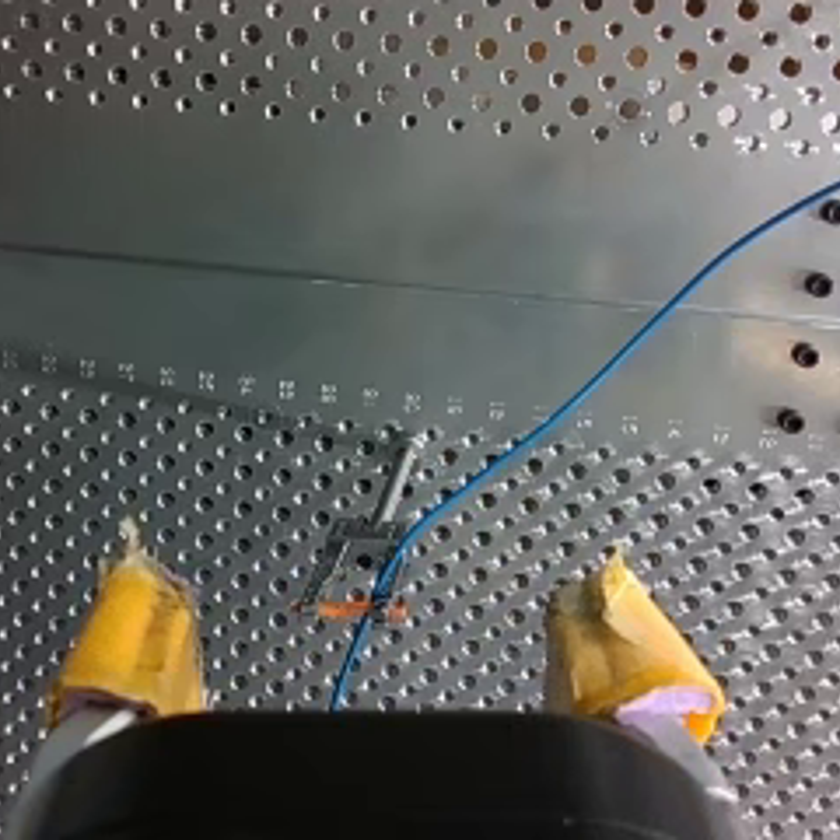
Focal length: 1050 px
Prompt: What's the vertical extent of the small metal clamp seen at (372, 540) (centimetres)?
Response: I'd say 14.0 cm.

